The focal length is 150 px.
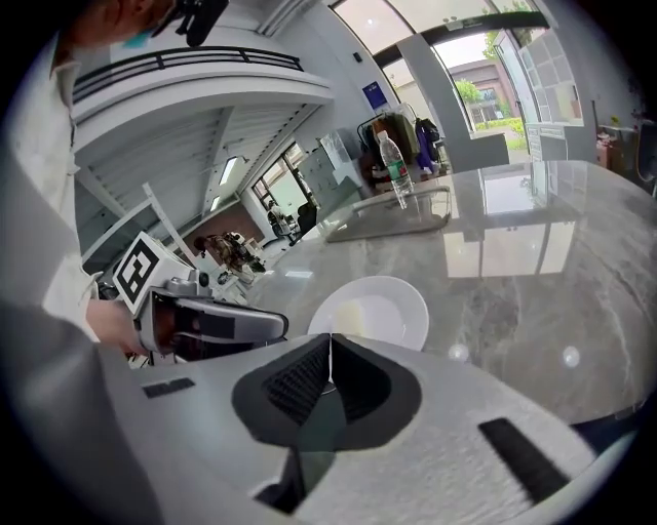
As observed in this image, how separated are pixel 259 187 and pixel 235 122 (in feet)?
9.127

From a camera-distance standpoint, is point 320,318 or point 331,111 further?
point 331,111

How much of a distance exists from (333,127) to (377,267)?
345.4cm

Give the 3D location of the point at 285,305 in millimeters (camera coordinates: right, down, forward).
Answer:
(-93, 106, 304)

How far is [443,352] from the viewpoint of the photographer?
110 mm

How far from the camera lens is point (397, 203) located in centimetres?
45.2

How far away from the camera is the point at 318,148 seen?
268.6 centimetres

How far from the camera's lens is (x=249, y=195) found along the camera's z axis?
4.576 metres

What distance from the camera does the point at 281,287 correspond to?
378 mm

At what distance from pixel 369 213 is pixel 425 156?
2394mm

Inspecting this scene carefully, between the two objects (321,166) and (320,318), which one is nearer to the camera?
(320,318)

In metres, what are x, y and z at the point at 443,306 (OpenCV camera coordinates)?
(0.127, 0.058, 0.146)

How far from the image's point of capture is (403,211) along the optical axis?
385 millimetres

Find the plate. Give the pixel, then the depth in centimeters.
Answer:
(395, 309), 16.9 centimeters

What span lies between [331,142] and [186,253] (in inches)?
111.31

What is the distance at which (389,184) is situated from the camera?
2.449m

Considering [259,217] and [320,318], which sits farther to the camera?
[259,217]

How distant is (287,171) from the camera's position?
408.3 centimetres
